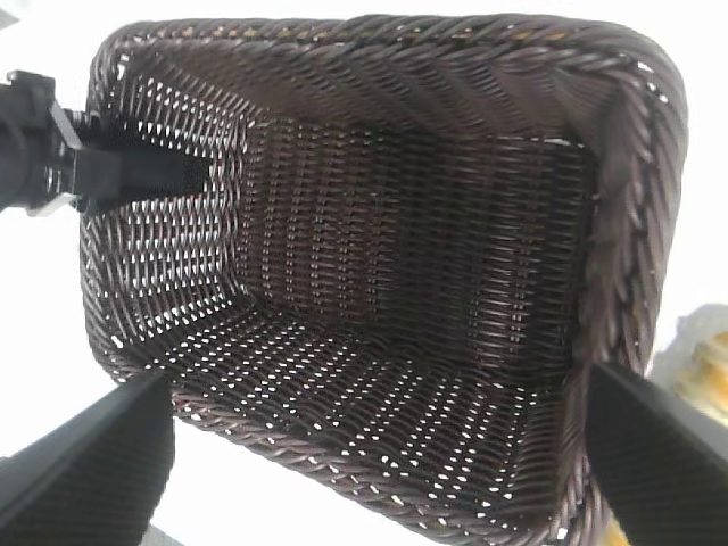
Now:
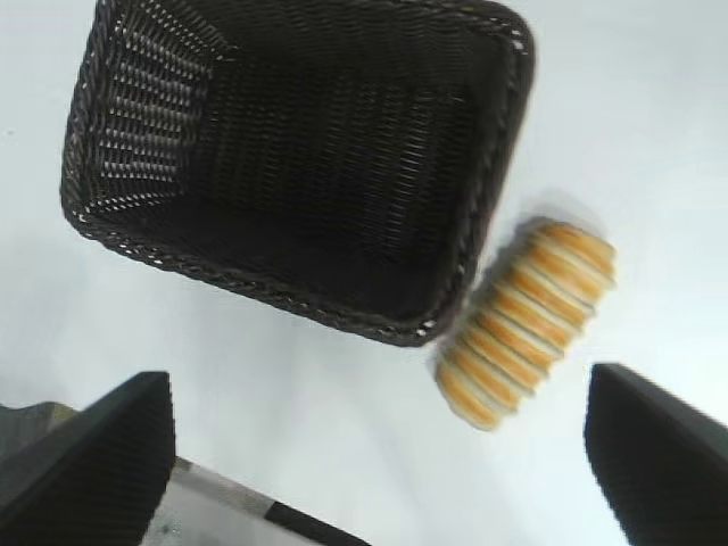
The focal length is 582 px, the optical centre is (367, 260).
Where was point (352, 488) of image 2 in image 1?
out of view
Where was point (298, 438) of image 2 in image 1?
out of view
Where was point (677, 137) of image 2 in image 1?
out of view
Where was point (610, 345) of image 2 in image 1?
out of view
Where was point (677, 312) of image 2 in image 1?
out of view
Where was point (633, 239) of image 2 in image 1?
out of view
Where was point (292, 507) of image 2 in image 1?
out of view
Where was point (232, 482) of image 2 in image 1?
out of view
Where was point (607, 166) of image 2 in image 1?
out of view
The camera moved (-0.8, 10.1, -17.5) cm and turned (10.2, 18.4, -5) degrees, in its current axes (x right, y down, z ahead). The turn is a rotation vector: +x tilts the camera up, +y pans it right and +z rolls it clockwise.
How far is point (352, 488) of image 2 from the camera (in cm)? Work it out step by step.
Match in image 1: out of view, so can't triangulate
Estimated depth ≈ 44.3 cm
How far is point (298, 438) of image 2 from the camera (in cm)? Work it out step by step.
Match in image 1: out of view, so can't triangulate
Estimated depth ≈ 45.8 cm
